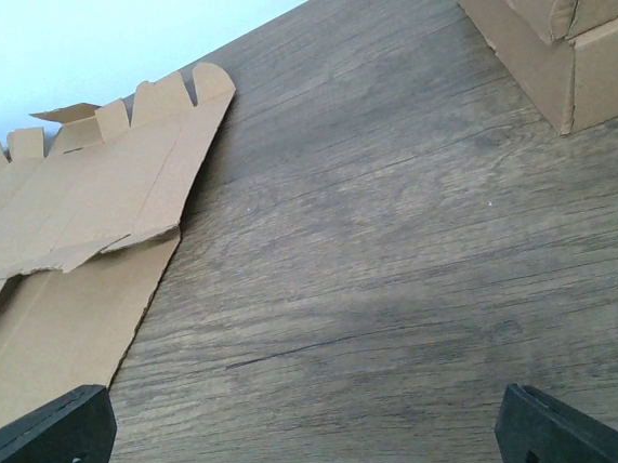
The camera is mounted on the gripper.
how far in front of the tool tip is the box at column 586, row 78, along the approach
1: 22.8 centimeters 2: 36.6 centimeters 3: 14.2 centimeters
3
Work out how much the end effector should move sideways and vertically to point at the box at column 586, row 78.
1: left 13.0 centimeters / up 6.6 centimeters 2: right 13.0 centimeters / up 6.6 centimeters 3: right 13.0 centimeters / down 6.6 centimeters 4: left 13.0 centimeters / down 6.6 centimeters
2
